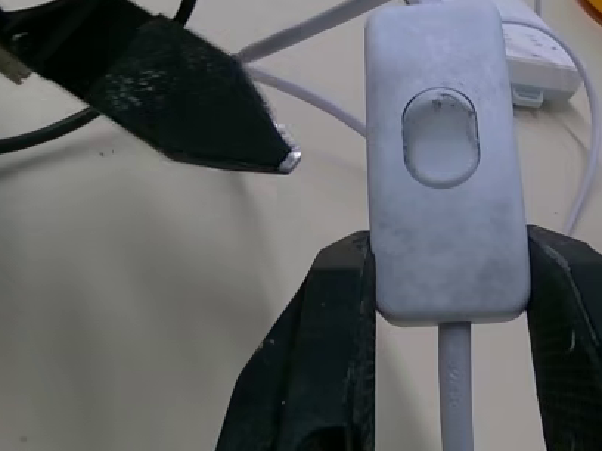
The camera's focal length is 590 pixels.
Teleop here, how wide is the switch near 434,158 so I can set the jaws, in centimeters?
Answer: 1.2
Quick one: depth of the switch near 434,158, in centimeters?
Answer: 9.3
